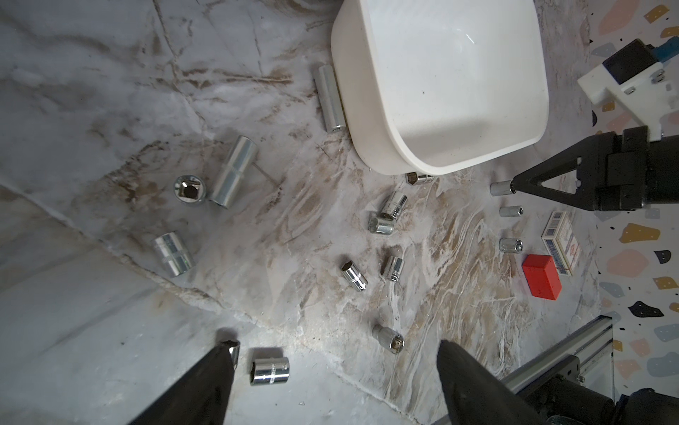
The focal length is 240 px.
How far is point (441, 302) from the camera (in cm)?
27.6
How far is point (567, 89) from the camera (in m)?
0.449
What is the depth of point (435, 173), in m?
0.177
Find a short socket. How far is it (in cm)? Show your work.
Location: (270, 372)
Edges: (250, 372), (289, 369)
Apparent size = √((289 - 250)² + (372 - 369)²) = 39 px
Physical size ≈ 2.8 cm
Depth = focal length × physical size / apparent size = 240 × 2.8 / 39 = 17.2 cm
